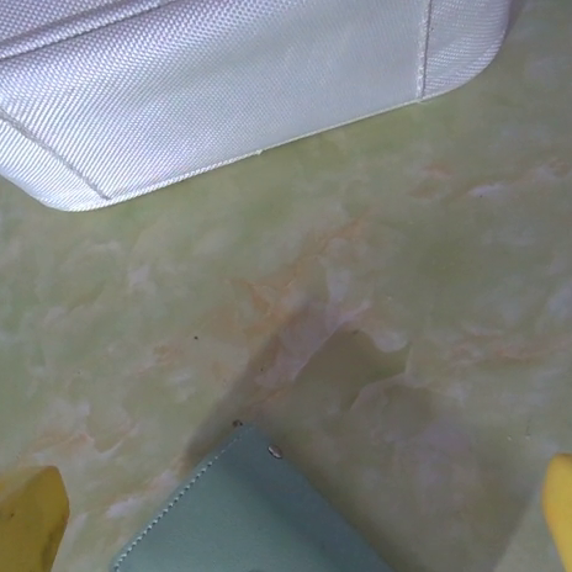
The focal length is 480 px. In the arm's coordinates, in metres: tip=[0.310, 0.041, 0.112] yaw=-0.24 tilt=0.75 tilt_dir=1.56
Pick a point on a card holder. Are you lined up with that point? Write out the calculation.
Card holder: pixel (266, 524)
Where the gripper would land if it went straight down: (358, 461)
Error right in the image ≈ -0.031 m
Error up in the image ≈ -0.020 m
Image right, in the arm's axes = (cos(yaw), sin(yaw)) = (cos(-0.24), sin(-0.24)) = (0.971, -0.238)
Image up, in the arm's axes = (-sin(yaw), cos(yaw)) = (0.238, 0.971)
Move = error right * image right + error up * image up = -0.031 * (0.971, -0.238) + (-0.020) * (0.238, 0.971) = (-0.035, -0.012) m
Goal = tip + move = (0.310, 0.041) + (-0.035, -0.012) = (0.275, 0.029) m
Distance to move = sqrt((-0.035)^2 + (-0.012)^2) = 0.037 m
Lined up (within 0.02 m)? 0.037 >= 0.02, so no
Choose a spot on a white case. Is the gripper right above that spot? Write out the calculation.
White case: pixel (205, 86)
Where the gripper would land if it went straight down: (358, 461)
Error right in the image ≈ -0.041 m
Error up in the image ≈ 0.135 m
Image right, in the arm's axes = (cos(yaw), sin(yaw)) = (cos(-0.24), sin(-0.24)) = (0.971, -0.238)
Image up, in the arm's axes = (-sin(yaw), cos(yaw)) = (0.238, 0.971)
Move = error right * image right + error up * image up = -0.041 * (0.971, -0.238) + 0.135 * (0.238, 0.971) = (-0.008, 0.141) m
Goal = tip + move = (0.310, 0.041) + (-0.008, 0.141) = (0.302, 0.182) m
Distance to move = sqrt((-0.008)^2 + 0.141^2) = 0.141 m
Lined up (within 0.02 m)? 0.141 >= 0.02, so no
